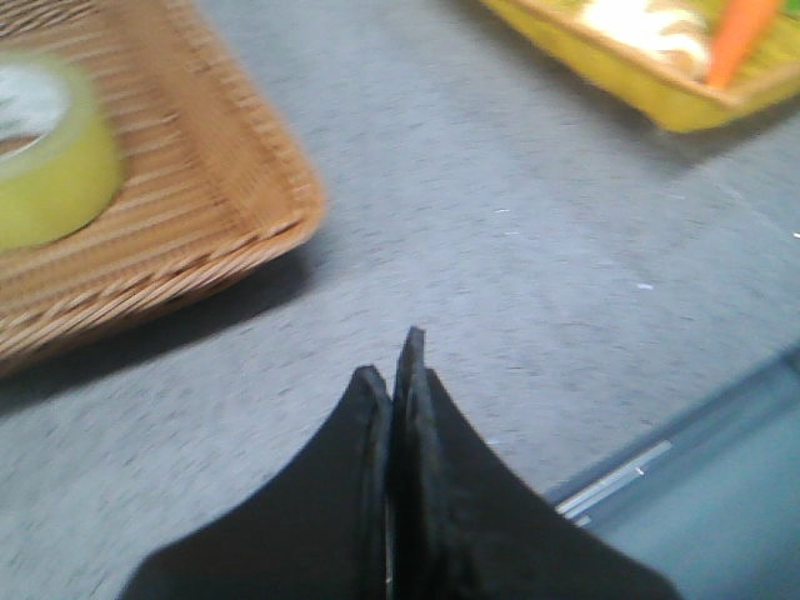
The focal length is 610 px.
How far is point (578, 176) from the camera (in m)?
0.403
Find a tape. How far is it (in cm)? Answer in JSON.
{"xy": [63, 175], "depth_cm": 30.7}
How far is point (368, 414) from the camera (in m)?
0.094
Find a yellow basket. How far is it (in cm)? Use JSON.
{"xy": [679, 103], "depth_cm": 36.7}
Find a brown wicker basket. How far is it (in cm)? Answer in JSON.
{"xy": [220, 194], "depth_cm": 35.5}
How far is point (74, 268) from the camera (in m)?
0.323
